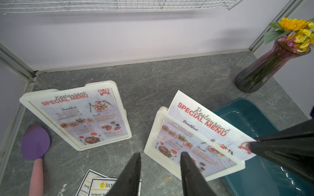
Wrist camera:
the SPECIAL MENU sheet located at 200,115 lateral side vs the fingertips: right
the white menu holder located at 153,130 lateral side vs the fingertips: left
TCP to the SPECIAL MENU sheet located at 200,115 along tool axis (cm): 7.6
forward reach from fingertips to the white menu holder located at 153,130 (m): 0.131
